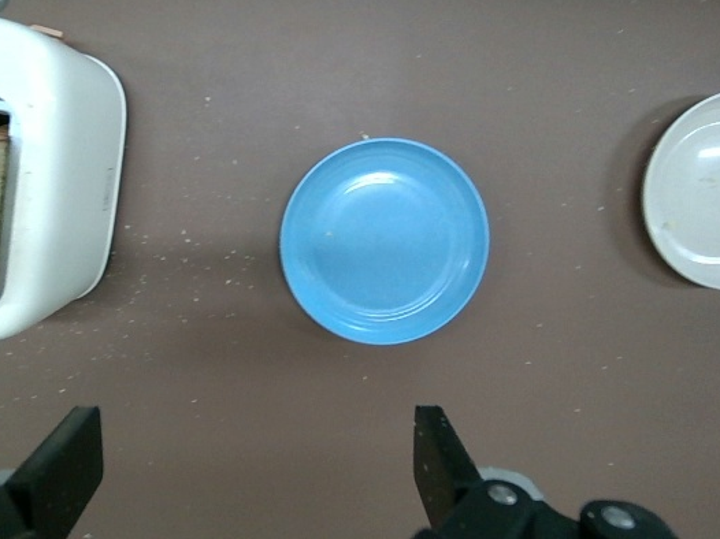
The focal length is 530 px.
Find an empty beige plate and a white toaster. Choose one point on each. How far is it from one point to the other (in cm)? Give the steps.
Empty beige plate: pixel (693, 192), depth ≈ 53.1 cm
White toaster: pixel (62, 168), depth ≈ 36.2 cm
Difference across the image ≈ 56.2 cm
Depth difference = 53.1 − 36.2 = 16.9 cm
Total distance = √(difference across the image² + depth difference²) = √(56.2² + 16.9²) = 58.7 cm
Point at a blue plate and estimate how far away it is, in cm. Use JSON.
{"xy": [385, 241], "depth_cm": 52.1}
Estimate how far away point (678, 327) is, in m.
0.553
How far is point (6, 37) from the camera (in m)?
0.338
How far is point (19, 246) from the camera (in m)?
0.350
